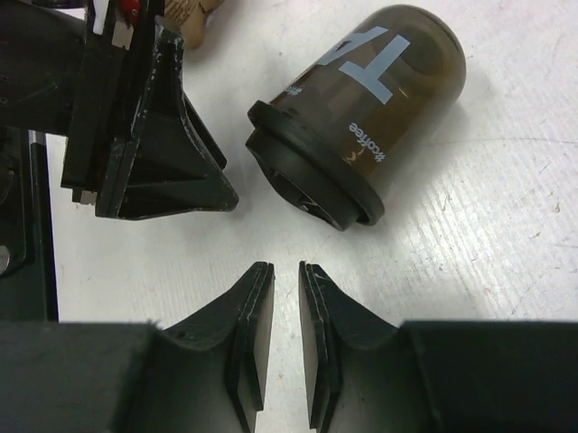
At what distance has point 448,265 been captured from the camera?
0.642 feet

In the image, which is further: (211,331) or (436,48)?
(436,48)

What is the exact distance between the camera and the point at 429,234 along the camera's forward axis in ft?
0.67

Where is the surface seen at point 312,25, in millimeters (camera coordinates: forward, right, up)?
(269, 19, 145)

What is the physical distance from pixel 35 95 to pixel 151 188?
66 mm

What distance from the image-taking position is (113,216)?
18.3 cm

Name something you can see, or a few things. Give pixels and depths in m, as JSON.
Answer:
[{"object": "takeout coffee", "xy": [379, 99], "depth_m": 0.155}]

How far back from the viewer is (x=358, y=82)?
155 millimetres

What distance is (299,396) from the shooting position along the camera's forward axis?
21.2cm

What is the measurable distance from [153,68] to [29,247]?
294 millimetres

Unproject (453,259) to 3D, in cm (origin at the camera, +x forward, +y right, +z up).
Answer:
(19.5, 9.2, -2.4)

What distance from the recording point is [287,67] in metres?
0.27

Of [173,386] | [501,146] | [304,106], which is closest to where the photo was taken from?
[173,386]

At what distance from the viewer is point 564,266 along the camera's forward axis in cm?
17.5

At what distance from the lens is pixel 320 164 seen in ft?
0.48

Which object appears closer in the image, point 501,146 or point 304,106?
point 304,106

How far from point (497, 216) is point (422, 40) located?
0.10 m

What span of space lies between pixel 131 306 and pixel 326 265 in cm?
16.4
